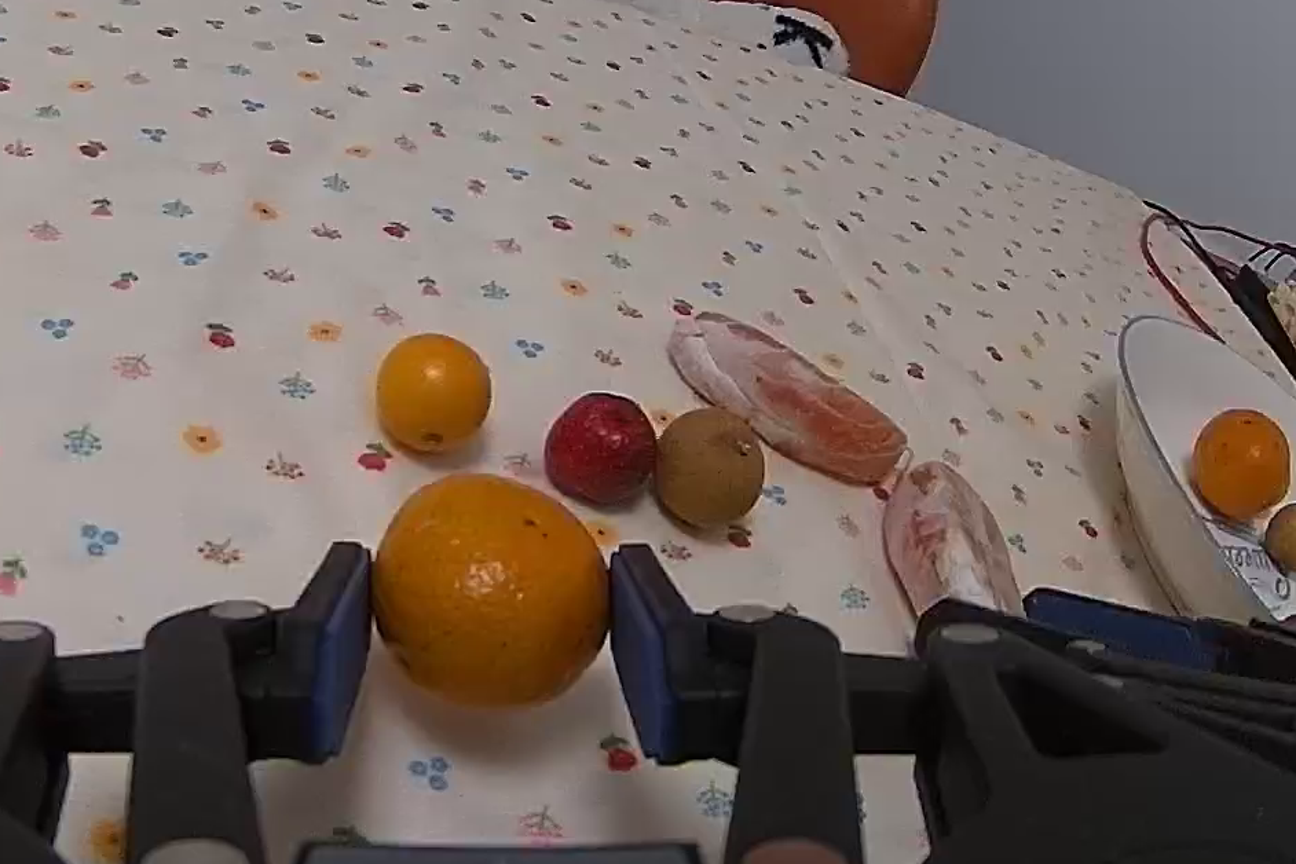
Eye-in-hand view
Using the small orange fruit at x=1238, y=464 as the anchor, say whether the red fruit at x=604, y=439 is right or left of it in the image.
left

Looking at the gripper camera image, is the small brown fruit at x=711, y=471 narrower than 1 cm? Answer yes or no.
No

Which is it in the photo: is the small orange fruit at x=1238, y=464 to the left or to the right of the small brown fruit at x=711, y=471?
right

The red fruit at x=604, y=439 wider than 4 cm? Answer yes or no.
No

